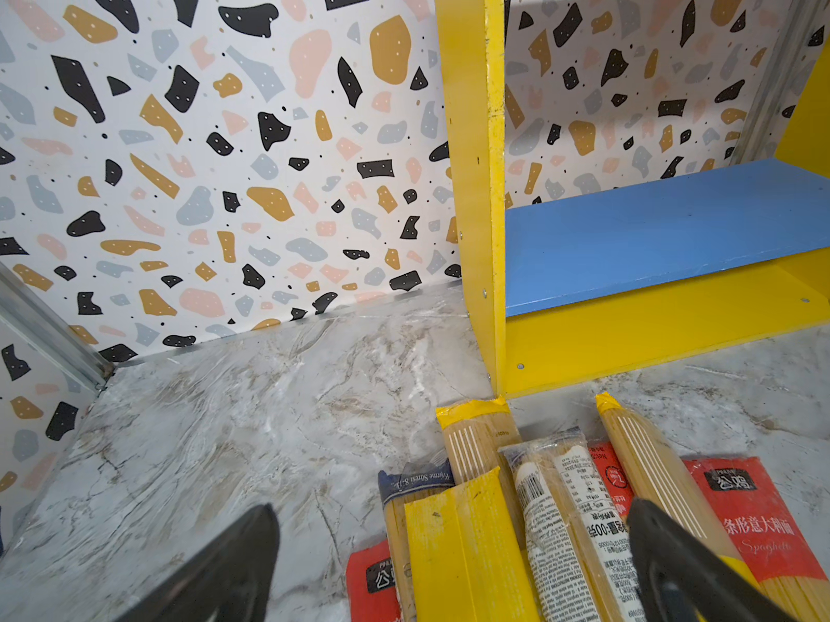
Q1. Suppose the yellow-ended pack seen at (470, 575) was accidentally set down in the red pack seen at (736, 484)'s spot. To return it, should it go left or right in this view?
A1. left

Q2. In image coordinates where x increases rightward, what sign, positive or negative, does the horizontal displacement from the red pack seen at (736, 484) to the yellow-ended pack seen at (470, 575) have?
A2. negative

